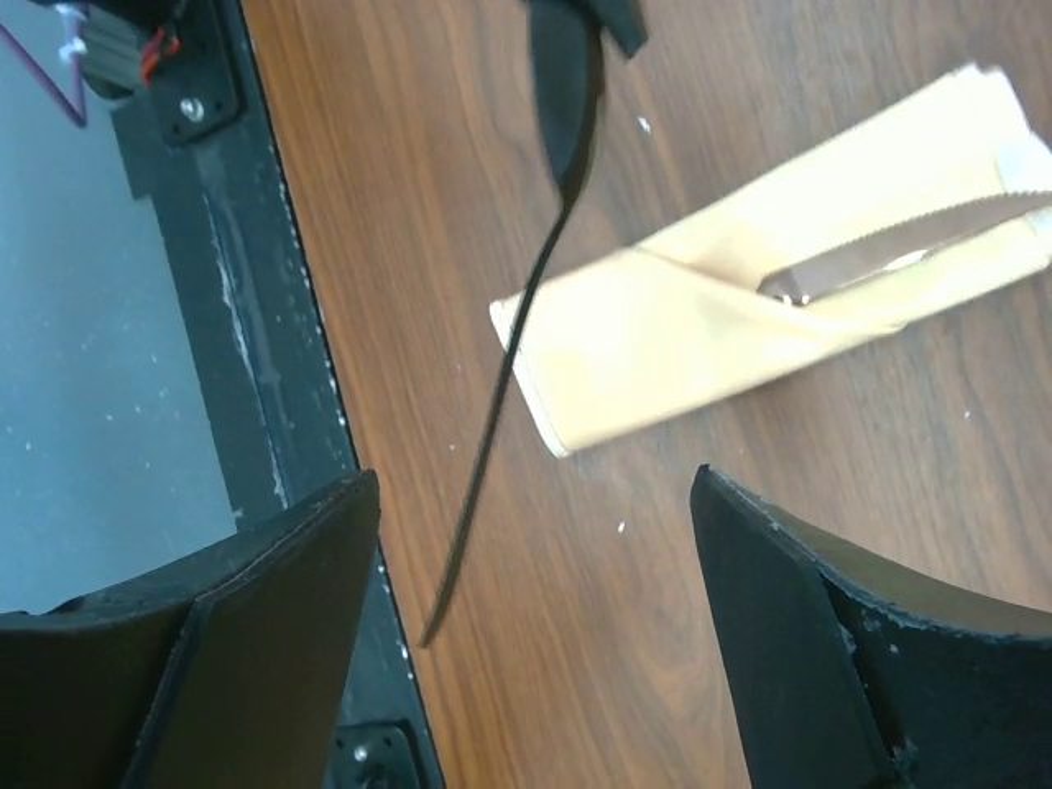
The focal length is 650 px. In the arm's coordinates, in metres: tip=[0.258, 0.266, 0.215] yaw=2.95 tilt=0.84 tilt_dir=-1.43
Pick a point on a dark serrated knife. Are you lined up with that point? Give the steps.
Dark serrated knife: pixel (914, 239)
Going straight down, the gripper lands at: (665, 407)
Error right in the picture ≈ 0.108 m
Error up in the picture ≈ 0.078 m
Picture right, in the arm's axes = (cos(yaw), sin(yaw)) = (cos(2.95), sin(2.95)) = (-0.982, 0.190)
Picture up, in the arm's axes = (-sin(yaw), cos(yaw)) = (-0.190, -0.982)
Move = error right × picture right + error up × picture up = 0.108 × (-0.982, 0.190) + 0.078 × (-0.190, -0.982) = (-0.121, -0.056) m
Goal = tip + move = (0.258, 0.266) + (-0.121, -0.056) = (0.137, 0.210) m
Length of the move = √((-0.121)² + (-0.056)²) = 0.133 m
Lined up (within 0.02 m)? 0.133 ≥ 0.02, so no
